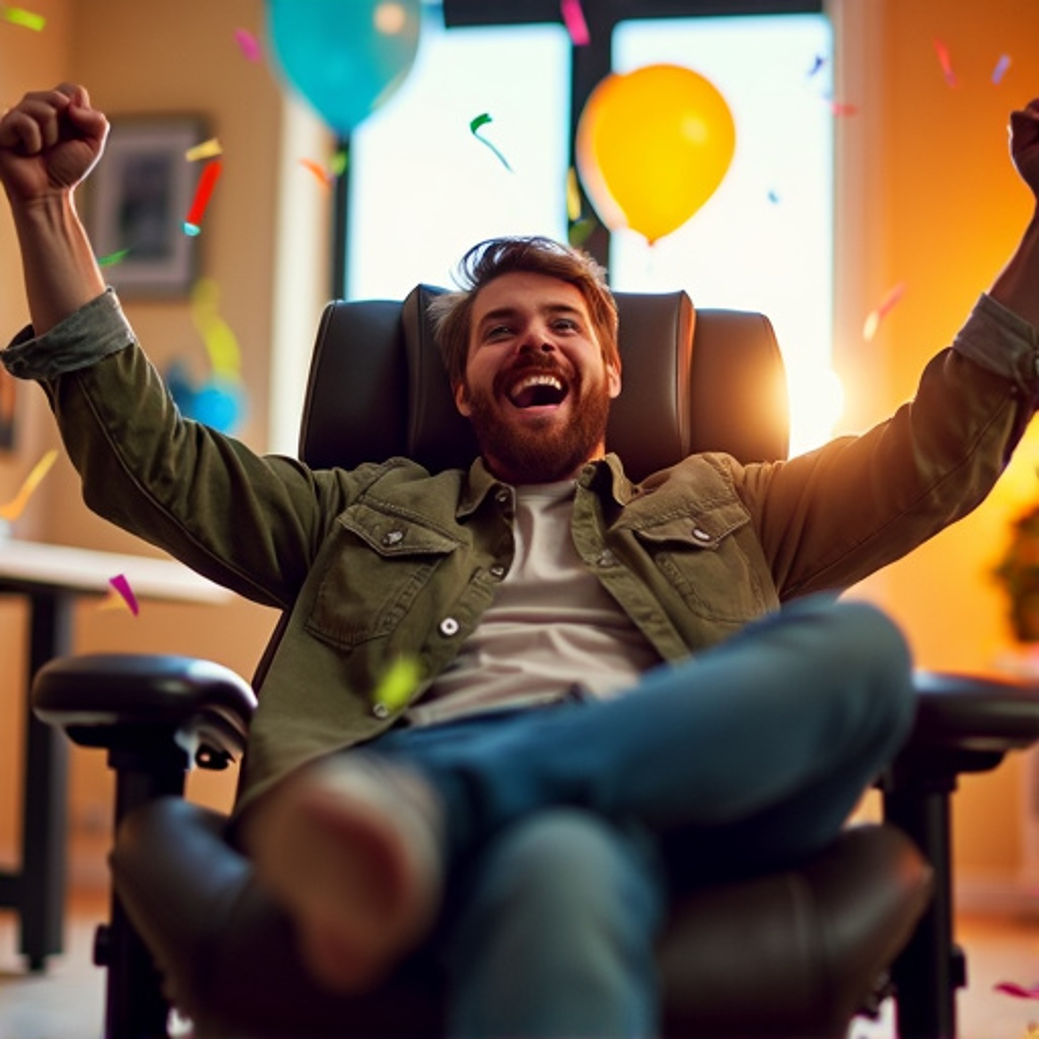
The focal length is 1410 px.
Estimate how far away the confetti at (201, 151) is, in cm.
368.3
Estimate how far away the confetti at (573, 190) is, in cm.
366.8
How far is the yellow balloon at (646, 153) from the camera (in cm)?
230.1
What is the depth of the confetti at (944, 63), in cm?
351.2
